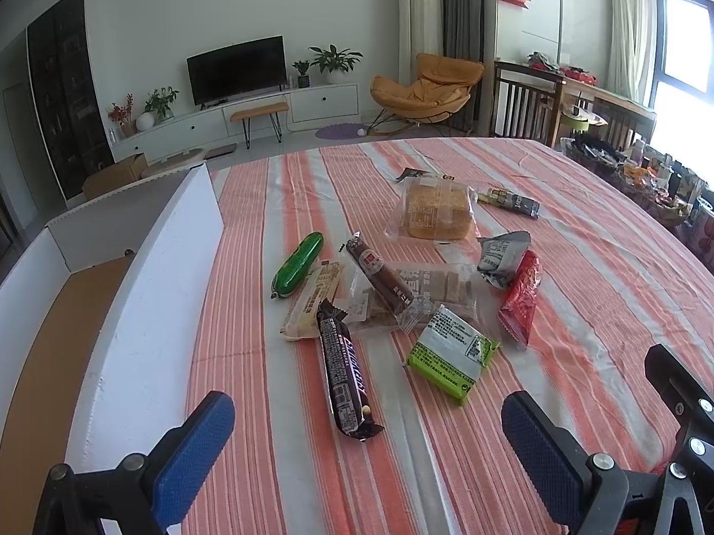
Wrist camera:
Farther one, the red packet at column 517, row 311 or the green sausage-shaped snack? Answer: The green sausage-shaped snack
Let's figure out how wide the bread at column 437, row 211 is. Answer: 7.6 centimeters
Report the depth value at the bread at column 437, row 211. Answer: 32.4 centimeters
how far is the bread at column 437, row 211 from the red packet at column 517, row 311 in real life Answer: 14.0 centimeters
